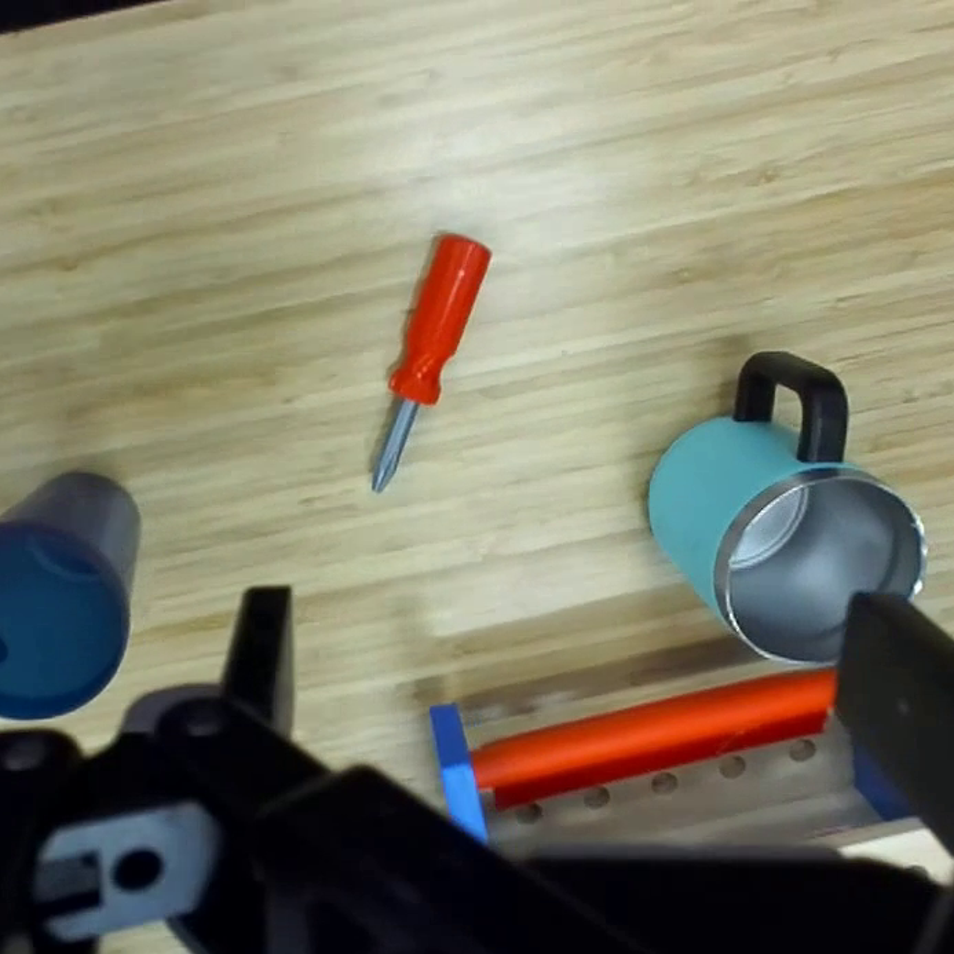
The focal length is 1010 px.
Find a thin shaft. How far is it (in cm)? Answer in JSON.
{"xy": [406, 408], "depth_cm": 51.1}
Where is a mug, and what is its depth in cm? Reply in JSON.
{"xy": [786, 532], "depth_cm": 49.1}
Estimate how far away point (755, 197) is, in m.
0.50
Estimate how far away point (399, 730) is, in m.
0.60
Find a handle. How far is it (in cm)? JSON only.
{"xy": [461, 256], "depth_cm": 48.0}
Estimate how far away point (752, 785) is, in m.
0.61
